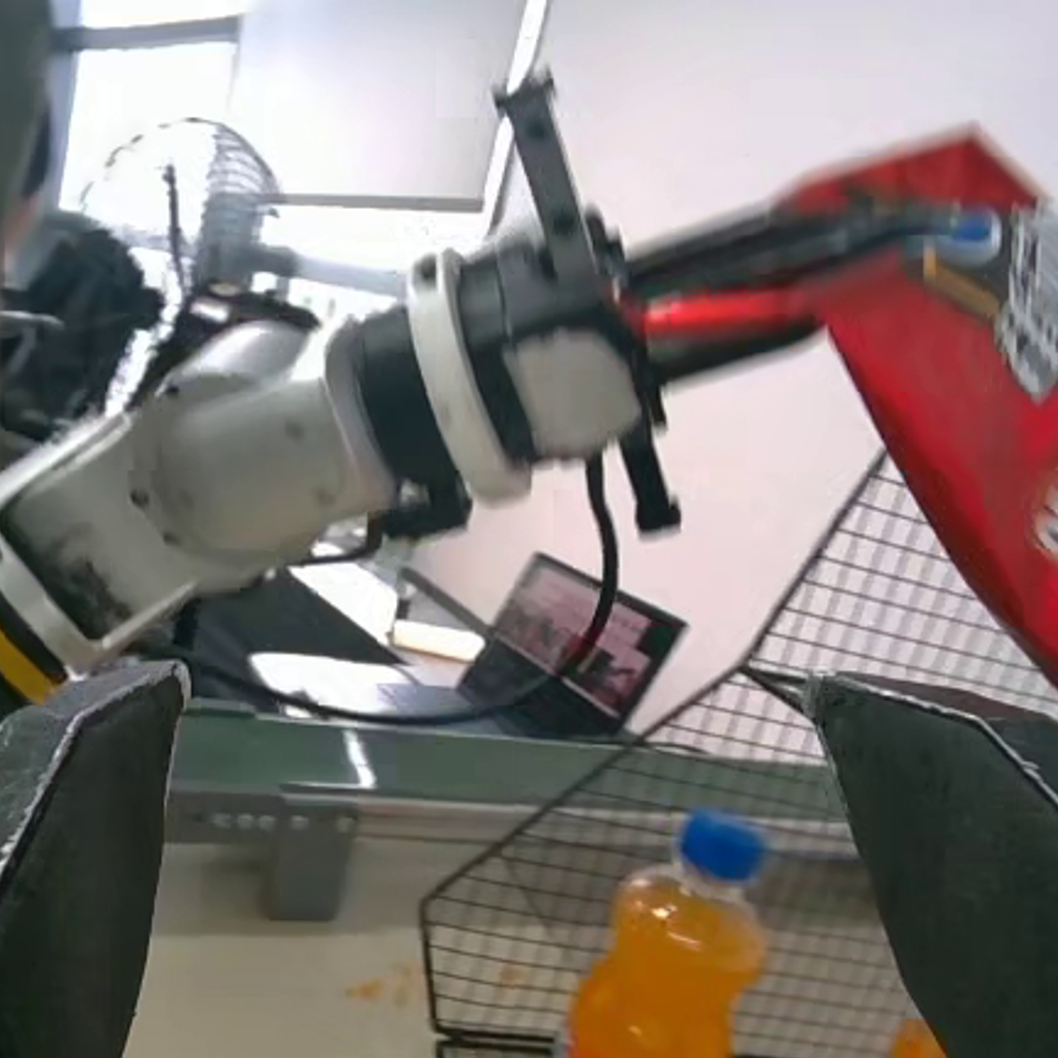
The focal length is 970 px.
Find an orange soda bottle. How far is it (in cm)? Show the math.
Pixel: (645, 1042)
Endpoints: (597, 962), (729, 1015)
Span in pixels = √((729 - 597)² + (1015 - 962)²) = 142 px
True span ≈ 4.9 cm
Distance from the camera = focal length · true span / span in pixels = 970 · 4.9 / 142 = 33.5 cm
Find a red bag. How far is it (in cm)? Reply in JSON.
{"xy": [1010, 353], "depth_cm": 21.5}
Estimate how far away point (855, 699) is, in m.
0.10
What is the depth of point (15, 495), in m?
0.25
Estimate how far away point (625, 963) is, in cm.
34.9
